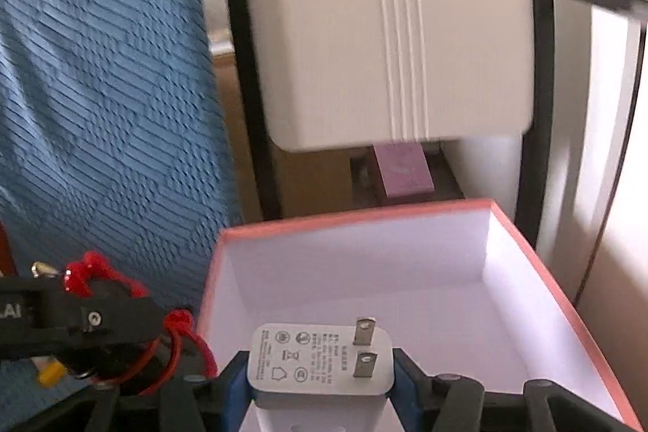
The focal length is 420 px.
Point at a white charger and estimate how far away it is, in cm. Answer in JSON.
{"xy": [321, 383], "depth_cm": 11.2}
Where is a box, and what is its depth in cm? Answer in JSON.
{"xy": [448, 278], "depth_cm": 45.8}
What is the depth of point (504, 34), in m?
0.330
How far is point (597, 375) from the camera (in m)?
0.239
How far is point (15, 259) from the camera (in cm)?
47.9
